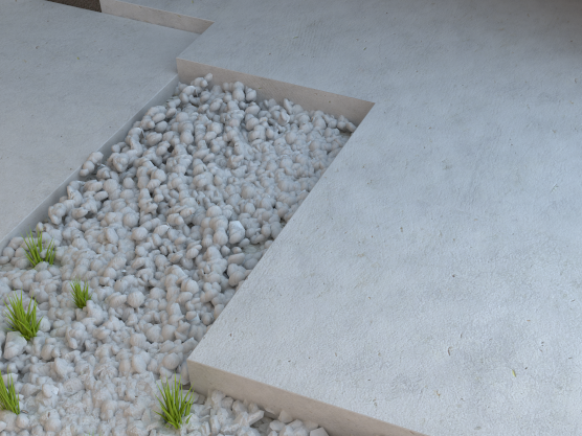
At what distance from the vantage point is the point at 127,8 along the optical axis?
353 cm

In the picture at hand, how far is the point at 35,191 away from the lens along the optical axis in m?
2.73

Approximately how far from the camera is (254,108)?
9.92 ft

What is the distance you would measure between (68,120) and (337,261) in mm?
1120

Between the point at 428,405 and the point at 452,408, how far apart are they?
5cm

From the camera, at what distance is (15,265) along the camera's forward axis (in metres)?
2.52

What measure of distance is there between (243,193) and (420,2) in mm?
1198

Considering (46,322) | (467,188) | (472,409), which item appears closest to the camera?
(472,409)

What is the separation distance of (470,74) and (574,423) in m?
1.47

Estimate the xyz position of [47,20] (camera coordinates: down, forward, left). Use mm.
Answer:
(-696, 3551, 869)

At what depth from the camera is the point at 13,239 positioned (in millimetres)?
2573

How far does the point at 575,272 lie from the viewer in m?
2.30

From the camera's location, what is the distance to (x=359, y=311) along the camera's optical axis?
7.26ft

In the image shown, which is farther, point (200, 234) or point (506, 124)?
point (506, 124)

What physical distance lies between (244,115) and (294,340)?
1.08 m

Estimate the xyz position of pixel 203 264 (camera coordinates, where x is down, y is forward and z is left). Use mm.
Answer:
(123, 2466, 229)

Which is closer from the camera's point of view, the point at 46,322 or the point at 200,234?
the point at 46,322

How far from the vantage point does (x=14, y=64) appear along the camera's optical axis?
330 cm

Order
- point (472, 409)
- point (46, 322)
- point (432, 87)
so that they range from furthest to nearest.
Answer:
point (432, 87)
point (46, 322)
point (472, 409)

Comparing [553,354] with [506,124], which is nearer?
[553,354]

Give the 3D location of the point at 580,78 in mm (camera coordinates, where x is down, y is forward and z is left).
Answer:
(-447, 3039, -937)

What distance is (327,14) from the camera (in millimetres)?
3420

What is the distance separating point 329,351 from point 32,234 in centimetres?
101
